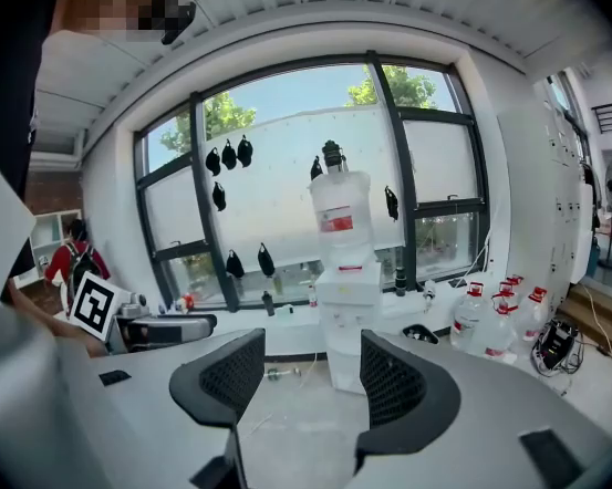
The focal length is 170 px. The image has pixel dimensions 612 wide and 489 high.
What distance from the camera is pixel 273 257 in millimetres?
1450

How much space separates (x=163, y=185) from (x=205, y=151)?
0.602 meters

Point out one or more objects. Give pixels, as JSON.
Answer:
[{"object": "tall dark-framed windows", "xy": [279, 180]}]

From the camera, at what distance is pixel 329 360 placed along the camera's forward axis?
87.0cm

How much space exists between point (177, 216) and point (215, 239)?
1.680 feet

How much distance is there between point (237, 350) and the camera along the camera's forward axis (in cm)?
6.5

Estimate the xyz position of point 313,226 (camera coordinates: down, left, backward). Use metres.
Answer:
(-0.150, -0.064, -1.368)

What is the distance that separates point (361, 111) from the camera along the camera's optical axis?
1159 mm

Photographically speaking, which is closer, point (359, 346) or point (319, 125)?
point (359, 346)

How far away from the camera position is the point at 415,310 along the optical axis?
3.514 ft

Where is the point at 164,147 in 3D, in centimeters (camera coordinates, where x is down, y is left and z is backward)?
(-104.2, 150.0, -133.8)

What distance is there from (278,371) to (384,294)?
1.097m

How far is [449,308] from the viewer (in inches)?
41.18

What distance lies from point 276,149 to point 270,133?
0.162 metres

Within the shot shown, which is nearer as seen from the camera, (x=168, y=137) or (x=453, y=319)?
(x=453, y=319)

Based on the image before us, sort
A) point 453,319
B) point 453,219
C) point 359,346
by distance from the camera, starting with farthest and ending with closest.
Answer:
point 453,219, point 453,319, point 359,346

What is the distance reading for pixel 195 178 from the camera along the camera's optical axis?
1293 millimetres

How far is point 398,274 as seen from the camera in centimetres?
124.9
